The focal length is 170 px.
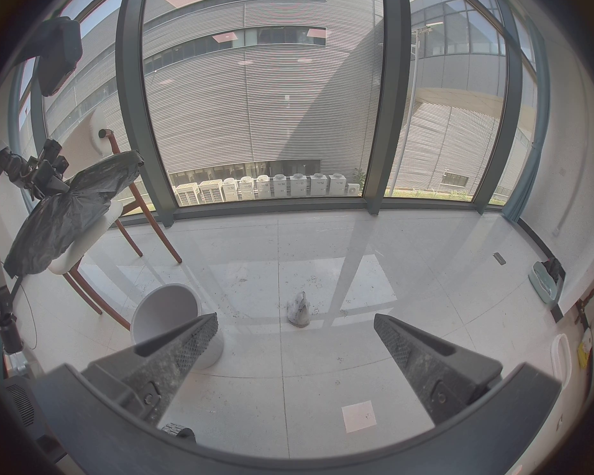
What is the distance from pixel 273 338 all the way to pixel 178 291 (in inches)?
14.08

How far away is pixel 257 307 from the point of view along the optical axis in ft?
2.052

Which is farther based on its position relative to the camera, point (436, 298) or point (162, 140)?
point (162, 140)

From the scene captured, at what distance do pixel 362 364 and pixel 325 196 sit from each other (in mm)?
1022

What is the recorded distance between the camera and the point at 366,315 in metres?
0.592

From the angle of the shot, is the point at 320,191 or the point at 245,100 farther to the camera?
the point at 320,191

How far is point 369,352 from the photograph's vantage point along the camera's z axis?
482 millimetres

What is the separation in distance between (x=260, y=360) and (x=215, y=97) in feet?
4.148

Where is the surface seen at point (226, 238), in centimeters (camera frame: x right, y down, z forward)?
(-41.1, 0.9, 92.2)

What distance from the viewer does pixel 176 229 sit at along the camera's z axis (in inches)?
38.83

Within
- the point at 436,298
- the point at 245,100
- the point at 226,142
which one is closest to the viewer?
the point at 436,298

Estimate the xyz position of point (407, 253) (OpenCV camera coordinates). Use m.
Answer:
(0.622, 0.094, 0.828)

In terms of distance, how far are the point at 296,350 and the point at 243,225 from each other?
0.772 m

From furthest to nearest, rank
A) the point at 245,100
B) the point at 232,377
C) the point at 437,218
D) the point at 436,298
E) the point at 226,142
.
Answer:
the point at 437,218, the point at 226,142, the point at 245,100, the point at 436,298, the point at 232,377

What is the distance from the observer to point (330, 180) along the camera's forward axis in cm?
110.0

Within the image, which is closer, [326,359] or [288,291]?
[326,359]

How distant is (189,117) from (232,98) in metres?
0.282

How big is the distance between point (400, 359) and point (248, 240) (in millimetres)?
914

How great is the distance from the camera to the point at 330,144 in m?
0.945

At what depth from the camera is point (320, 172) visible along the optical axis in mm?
1063

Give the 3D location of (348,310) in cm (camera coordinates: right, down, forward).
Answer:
(20.5, 29.1, 61.3)

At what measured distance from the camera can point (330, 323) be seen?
1.892ft

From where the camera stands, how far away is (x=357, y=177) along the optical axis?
110.6 centimetres
